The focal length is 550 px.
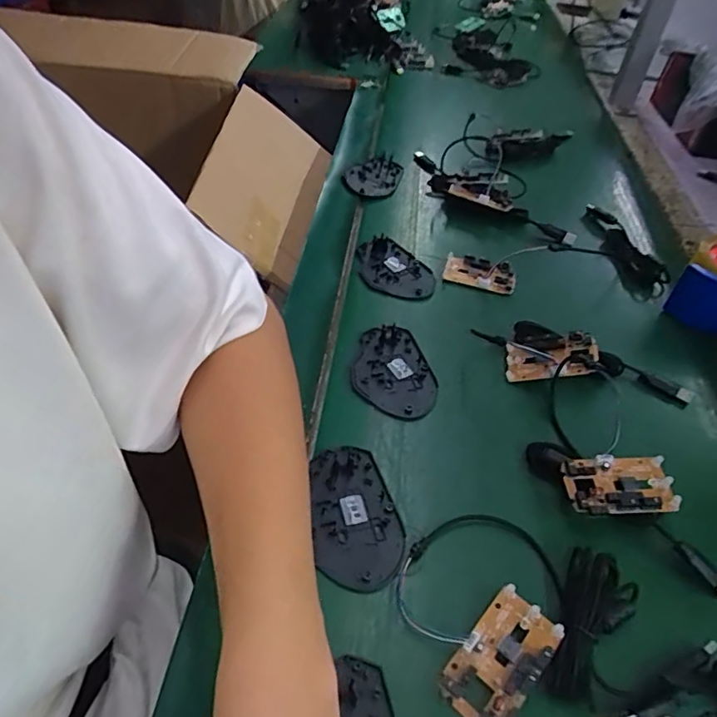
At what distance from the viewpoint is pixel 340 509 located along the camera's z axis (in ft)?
1.317

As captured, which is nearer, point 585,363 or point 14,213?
point 14,213

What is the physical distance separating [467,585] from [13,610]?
0.868ft

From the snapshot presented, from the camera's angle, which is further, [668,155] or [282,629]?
[668,155]

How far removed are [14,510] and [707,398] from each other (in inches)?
21.93

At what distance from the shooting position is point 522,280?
64.3 cm

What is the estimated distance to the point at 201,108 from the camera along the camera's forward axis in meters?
0.838

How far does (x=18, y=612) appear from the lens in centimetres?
22.2

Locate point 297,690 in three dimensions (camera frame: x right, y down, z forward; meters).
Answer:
(-0.027, 0.147, 0.242)

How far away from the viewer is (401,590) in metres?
0.363

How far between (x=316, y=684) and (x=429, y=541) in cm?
16.2

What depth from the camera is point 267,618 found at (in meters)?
0.256

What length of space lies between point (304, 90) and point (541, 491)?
38.89 inches

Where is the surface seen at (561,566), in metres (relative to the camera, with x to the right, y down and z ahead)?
(0.142, 0.146, 0.384)

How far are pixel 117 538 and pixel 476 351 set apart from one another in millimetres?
349

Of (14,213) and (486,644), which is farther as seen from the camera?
(486,644)

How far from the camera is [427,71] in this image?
113.4 cm

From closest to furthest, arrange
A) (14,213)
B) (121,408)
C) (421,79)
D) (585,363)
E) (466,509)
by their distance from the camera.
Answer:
(14,213), (121,408), (466,509), (585,363), (421,79)

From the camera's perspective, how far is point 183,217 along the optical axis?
292 mm

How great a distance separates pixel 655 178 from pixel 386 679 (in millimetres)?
841

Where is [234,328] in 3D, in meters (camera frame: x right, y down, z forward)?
(-0.076, -0.018, 0.333)

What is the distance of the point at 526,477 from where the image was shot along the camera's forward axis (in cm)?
44.0

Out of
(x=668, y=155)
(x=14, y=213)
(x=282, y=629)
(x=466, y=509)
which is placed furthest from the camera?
(x=668, y=155)
